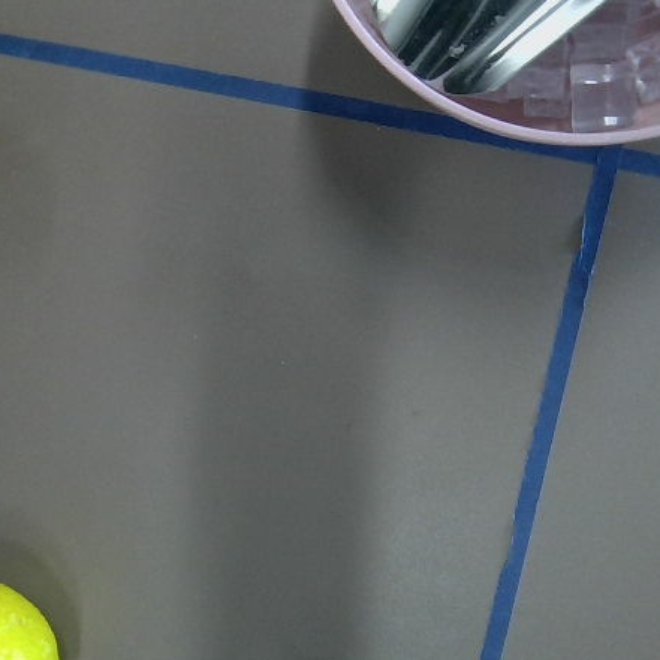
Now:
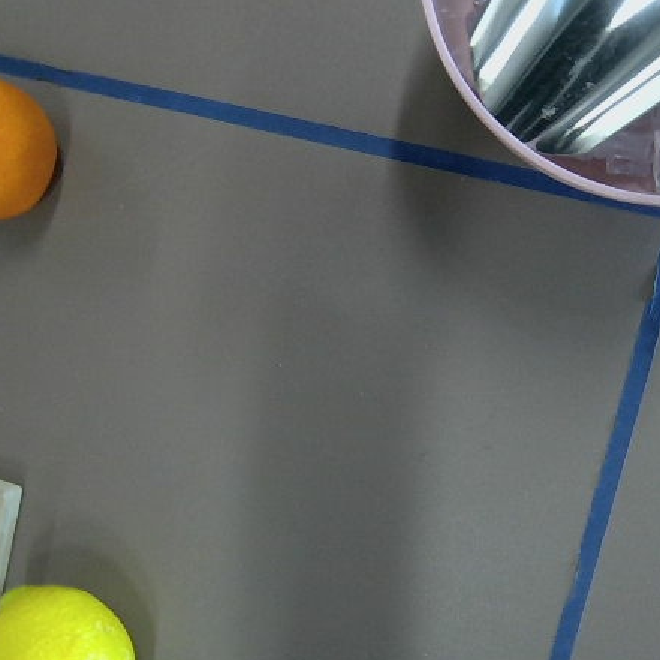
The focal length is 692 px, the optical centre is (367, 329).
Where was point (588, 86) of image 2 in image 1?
[497, 19]
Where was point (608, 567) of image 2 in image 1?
[544, 531]
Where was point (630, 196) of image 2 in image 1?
[538, 135]
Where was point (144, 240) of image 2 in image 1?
[41, 208]
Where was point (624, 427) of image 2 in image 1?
[556, 385]
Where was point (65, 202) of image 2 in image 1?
out of view
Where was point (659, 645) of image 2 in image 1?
[598, 608]
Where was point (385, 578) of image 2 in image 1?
[316, 553]
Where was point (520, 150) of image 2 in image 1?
[417, 88]
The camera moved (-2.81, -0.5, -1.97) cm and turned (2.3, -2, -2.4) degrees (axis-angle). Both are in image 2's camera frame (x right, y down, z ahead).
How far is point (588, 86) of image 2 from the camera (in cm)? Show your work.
Match in image 1: (497, 19)
Lens distortion: small
Corrected for the turn = (497, 19) rotated by (-2.3, 2, 2.4) degrees = (532, 56)
Disparity in x = 532 - 588 = -56 px
Pixels from centre = 532 - 367 = 165 px
Depth = (focal length * move right - pixels from centre * move ahead) / disparity = (692 * (-2.81) - 165 * (-1.97)) / (-56) = (-1944.52 - (-325.05)) / (-56) = -1619.47 / (-56) = 28.9 cm
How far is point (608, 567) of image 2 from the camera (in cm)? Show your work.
Match in image 1: (544, 531)
Lens distortion: small
Corrected for the turn = (544, 531) rotated by (-2.3, 2, 2.4) degrees = (563, 572)
Disparity in x = 563 - 608 = -45 px
Pixels from centre = 563 - 367 = 196 px
Depth = (focal length * move right - pixels from centre * move ahead) / disparity = (692 * (-2.81) - 196 * (-1.97)) / (-45) = (-1944.52 - (-386.12)) / (-45) = -1558.4 / (-45) = 34.6 cm
